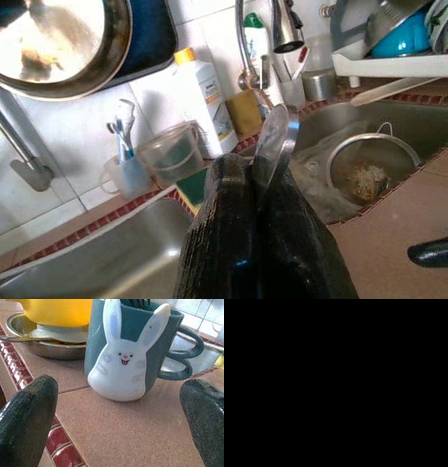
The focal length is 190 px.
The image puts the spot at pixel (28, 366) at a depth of 216 mm.
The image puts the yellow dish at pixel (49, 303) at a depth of 223 mm.
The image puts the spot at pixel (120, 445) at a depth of 150 mm.
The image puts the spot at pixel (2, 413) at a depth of 61 mm.
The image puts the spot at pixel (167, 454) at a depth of 154 mm.
